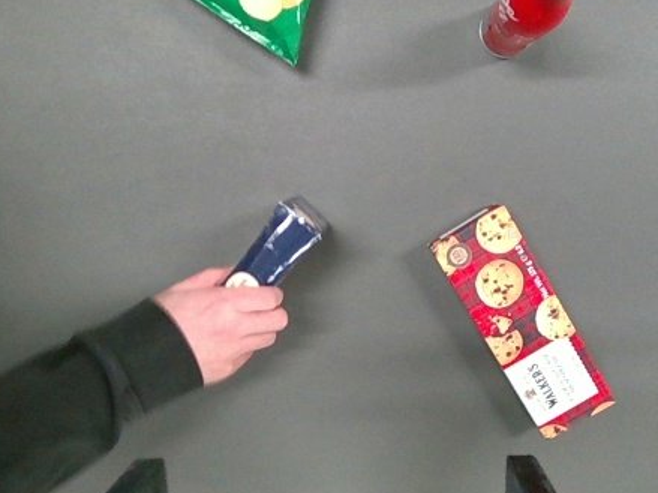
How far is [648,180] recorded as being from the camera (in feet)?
1.845

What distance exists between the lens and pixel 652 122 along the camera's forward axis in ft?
1.815

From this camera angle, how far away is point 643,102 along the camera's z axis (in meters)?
0.551

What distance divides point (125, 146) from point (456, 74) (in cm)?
32.9

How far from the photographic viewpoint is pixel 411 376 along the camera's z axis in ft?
2.012

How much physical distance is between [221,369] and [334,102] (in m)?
0.272

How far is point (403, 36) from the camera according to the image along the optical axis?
55.6 centimetres

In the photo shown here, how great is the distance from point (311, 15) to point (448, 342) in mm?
351

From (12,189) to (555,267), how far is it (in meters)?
0.550

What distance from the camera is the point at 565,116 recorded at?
1.833 ft

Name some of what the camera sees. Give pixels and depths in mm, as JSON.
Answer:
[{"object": "cookie box", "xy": [517, 309], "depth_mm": 550}]

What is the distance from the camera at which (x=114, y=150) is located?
0.589 meters

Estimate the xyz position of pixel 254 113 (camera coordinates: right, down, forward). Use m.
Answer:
(-0.071, -0.129, 0.576)

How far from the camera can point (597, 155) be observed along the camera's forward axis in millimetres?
562

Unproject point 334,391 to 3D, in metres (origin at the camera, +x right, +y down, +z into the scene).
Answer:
(0.007, 0.157, 0.622)
